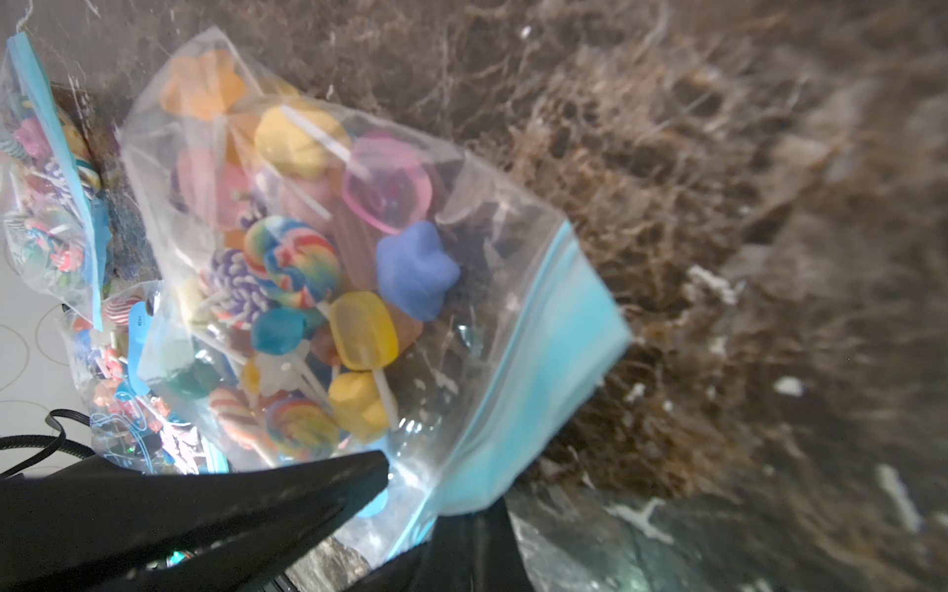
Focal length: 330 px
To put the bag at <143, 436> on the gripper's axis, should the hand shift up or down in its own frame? down
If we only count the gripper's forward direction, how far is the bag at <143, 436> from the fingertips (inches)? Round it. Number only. 4
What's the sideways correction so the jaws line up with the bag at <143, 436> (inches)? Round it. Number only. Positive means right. -10
